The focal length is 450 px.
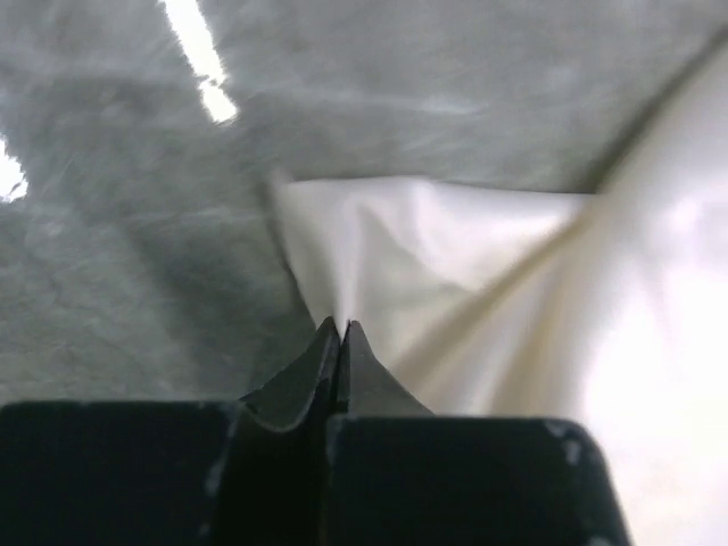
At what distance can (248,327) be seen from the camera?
15.4cm

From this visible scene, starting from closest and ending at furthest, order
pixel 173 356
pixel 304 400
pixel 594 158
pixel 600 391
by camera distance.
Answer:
pixel 304 400, pixel 173 356, pixel 600 391, pixel 594 158

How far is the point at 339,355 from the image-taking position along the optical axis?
0.369 ft

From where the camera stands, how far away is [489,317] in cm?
17.7

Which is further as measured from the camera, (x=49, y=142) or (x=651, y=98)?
(x=651, y=98)

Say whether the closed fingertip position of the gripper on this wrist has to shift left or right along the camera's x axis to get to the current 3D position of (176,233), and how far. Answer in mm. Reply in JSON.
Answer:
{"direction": "left", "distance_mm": 50}

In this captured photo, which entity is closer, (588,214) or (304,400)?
(304,400)

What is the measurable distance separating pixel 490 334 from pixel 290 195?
0.094 metres

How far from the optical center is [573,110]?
0.607 ft

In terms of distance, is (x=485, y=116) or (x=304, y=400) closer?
(x=304, y=400)

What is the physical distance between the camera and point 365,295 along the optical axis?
0.536 feet

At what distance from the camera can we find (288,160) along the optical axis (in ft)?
0.460

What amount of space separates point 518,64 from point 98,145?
0.145m

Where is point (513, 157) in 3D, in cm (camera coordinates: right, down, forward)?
(6.1, -4.8, 18.0)

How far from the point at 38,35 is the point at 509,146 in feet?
0.503

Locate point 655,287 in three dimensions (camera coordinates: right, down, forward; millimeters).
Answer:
(115, 4, 173)

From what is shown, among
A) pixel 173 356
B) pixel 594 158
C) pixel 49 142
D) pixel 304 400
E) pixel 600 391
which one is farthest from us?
pixel 594 158

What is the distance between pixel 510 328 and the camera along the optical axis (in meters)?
0.175

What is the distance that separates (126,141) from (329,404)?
0.091 metres

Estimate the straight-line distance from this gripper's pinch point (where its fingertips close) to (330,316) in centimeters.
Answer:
0.6

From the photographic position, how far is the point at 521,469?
0.031 m

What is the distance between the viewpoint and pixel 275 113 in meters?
0.134

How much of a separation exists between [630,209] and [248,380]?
166 mm

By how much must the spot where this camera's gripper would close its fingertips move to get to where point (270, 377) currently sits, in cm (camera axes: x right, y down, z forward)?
(-2.8, 2.0, 1.5)

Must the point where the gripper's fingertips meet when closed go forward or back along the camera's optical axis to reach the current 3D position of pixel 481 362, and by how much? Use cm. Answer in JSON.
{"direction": "forward", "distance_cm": 2.2}

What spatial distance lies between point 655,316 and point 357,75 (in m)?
0.145

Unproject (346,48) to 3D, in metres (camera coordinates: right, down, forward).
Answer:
(-0.005, -0.070, 0.136)
